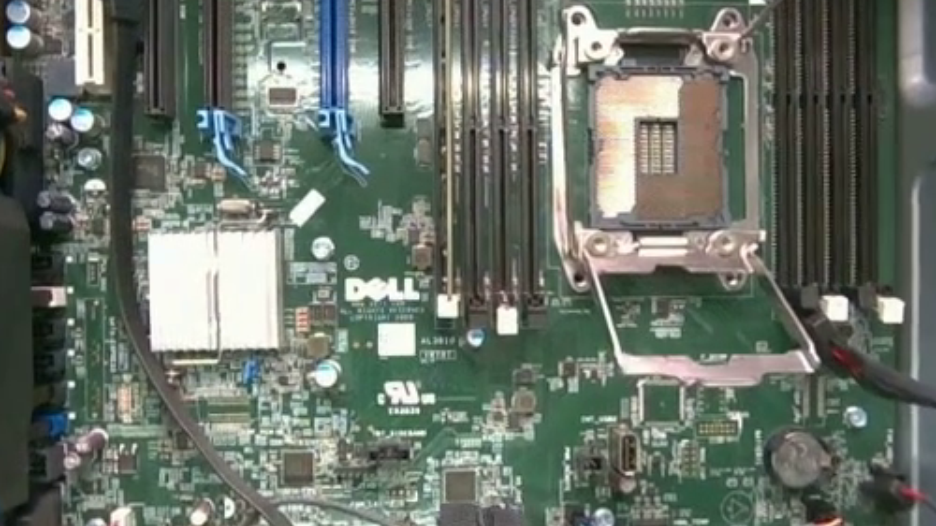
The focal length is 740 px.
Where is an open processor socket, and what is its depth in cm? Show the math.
Position in the image: (659, 146)
Edges: (554, 218), (761, 176)
Span in pixels = sqrt((761 - 554)^2 + (218 - 176)^2) = 211 px
Actual span ≈ 7.8 cm
Distance = focal length * actual span / span in pixels = 740 * 7.8 / 211 = 27.4 cm
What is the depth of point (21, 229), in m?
0.233
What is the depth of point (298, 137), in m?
0.263
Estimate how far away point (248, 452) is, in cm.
26.3
